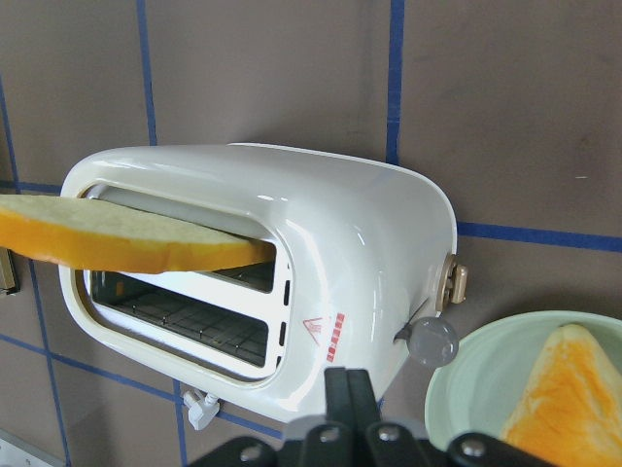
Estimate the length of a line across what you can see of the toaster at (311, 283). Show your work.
Real size ≈ 26.1 cm
Endpoints: (60, 277), (462, 288)
Apparent size = sqrt((462 - 60)^2 + (288 - 277)^2) = 402 px
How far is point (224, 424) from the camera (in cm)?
50.6
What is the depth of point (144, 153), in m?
0.258
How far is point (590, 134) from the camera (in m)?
0.285
